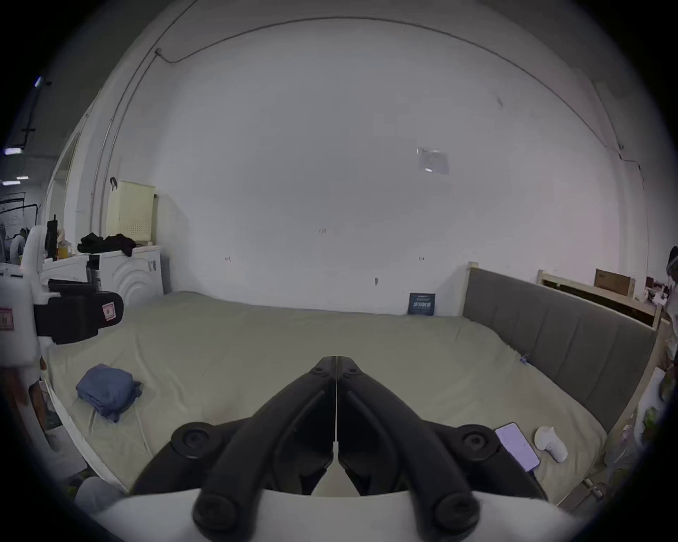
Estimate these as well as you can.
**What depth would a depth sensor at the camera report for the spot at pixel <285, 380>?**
51.3 centimetres

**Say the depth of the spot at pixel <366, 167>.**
109.5 centimetres

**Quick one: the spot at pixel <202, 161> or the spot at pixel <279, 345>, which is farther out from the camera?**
The spot at pixel <202, 161>

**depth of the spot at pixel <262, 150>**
110.0 centimetres

